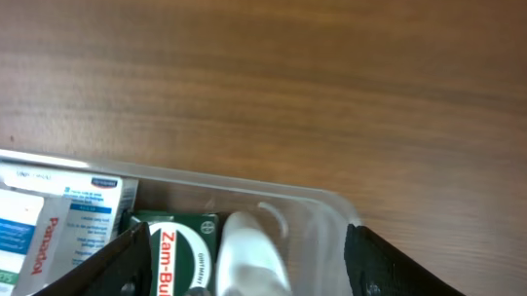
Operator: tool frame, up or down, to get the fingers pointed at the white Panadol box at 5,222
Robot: In the tool frame, pointing straight at the white Panadol box at 5,222 requires the gripper to move down.
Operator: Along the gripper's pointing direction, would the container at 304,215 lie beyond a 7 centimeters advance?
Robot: yes
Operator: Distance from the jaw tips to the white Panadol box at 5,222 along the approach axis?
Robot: To be level with the white Panadol box at 5,222, the gripper must still advance 2.0 inches.
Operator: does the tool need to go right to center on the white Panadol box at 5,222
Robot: no
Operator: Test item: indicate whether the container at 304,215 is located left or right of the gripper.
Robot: The lateral correction needed for the container at 304,215 is to the right.
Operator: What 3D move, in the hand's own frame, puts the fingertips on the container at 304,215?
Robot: Using the gripper's own axes, the move from the fingertips to the container at 304,215 is 1.4 inches right, 3.7 inches down and 4.6 inches forward.
